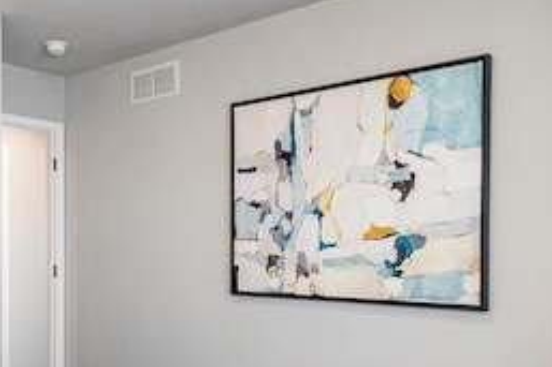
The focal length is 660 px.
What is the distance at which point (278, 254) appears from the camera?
140 inches

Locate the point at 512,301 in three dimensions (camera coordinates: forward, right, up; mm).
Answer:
(2910, 976, -511)

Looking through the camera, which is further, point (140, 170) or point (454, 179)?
point (140, 170)

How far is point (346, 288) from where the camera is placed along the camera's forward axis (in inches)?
130

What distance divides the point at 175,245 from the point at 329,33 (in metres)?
1.53

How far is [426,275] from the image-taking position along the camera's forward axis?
3.07m

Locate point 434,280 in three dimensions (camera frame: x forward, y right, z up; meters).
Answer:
(3.05, 0.69, -0.44)

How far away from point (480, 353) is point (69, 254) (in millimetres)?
2924

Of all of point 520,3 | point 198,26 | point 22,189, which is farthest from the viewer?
point 22,189

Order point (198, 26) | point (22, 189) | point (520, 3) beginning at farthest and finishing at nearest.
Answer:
1. point (22, 189)
2. point (198, 26)
3. point (520, 3)

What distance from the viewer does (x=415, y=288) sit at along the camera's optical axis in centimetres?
309

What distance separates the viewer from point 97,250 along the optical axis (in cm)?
447

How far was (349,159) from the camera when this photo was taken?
334 centimetres

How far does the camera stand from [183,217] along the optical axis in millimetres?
4017

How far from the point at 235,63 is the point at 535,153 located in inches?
66.8

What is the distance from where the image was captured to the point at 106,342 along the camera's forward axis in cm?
436

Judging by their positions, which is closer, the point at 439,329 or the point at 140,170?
the point at 439,329

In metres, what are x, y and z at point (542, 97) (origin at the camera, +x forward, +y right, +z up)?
(2.93, 1.06, 0.33)

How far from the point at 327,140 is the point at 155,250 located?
1397 mm

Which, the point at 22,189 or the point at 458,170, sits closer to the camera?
the point at 458,170

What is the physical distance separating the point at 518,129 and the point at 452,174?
31cm

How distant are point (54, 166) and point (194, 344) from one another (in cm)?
175

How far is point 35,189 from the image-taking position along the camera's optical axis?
575cm
